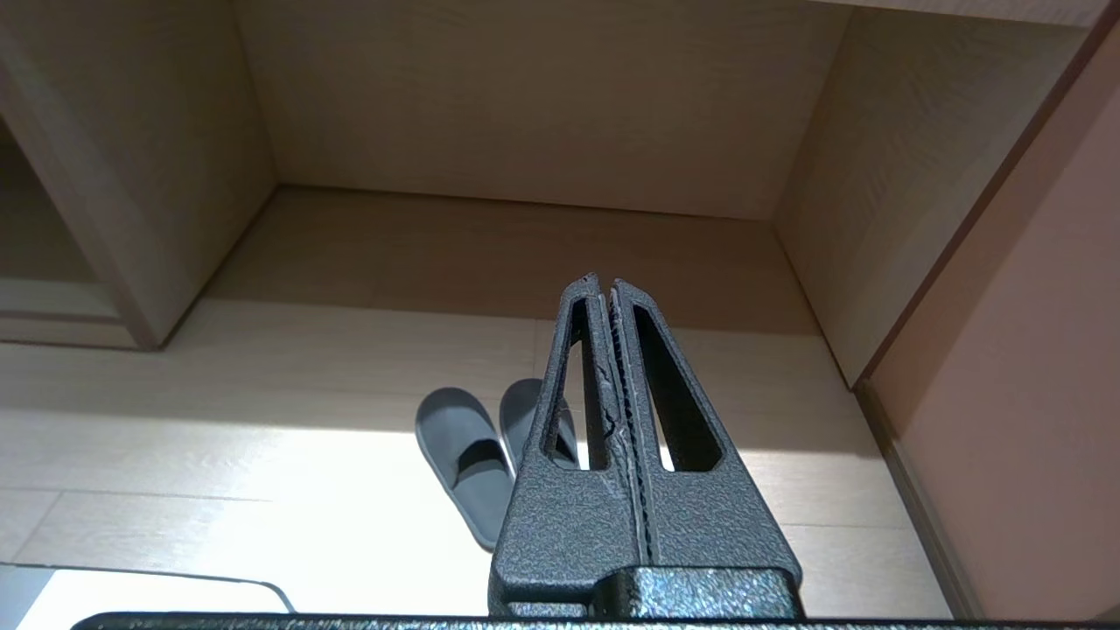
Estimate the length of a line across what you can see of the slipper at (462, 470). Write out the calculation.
Real size ≈ 9.4 cm
Endpoints: (441, 481), (501, 451)
Apparent size = √((501 − 441)² + (481 − 451)²) = 67 px
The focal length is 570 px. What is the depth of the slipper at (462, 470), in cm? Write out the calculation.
Distance = focal length × real size / apparent size = 570 × 9.4 / 67 = 80.0 cm
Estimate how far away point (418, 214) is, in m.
1.275
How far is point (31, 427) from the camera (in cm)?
80.8
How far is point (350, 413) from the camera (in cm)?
87.6
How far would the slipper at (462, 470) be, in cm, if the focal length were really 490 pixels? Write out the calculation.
Distance = focal length × real size / apparent size = 490 × 9.4 / 67 = 68.7 cm
